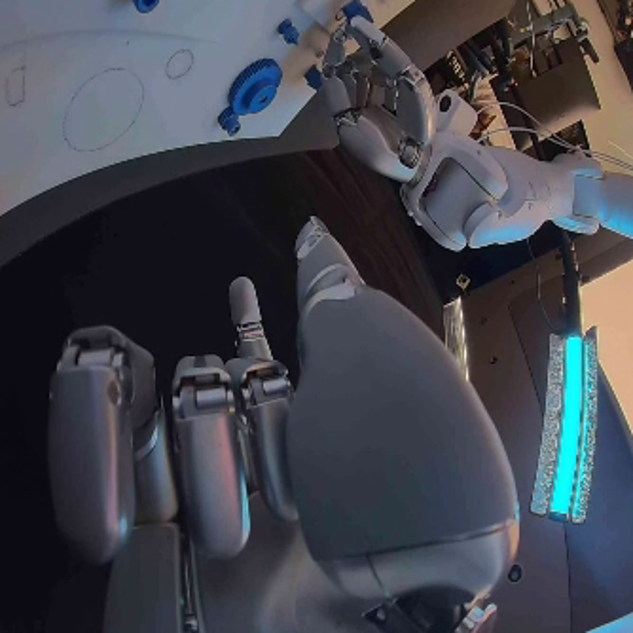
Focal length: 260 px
[request] How far back is the spot at pixel x=300, y=118 relative to the spot at pixel x=207, y=150, as seen by the camera?
[reply] 0.112 m
[request] How far off is the spot at pixel x=194, y=101 from whoever took this picture?
[reply] 0.189 m
[request] Depth of the spot at pixel x=241, y=118 from the viewer?
[reply] 0.272 m
[request] So which is further, the spot at pixel x=300, y=126 or the spot at pixel x=198, y=156?
[reply] The spot at pixel x=300, y=126
[request] I'd like the distance from the camera to the spot at pixel x=296, y=131.
[reply] 0.440 m
[request] How far would I have to move to get from the spot at pixel x=198, y=156 to the spot at pixel x=300, y=126 in a straight line?
[reply] 0.224 m
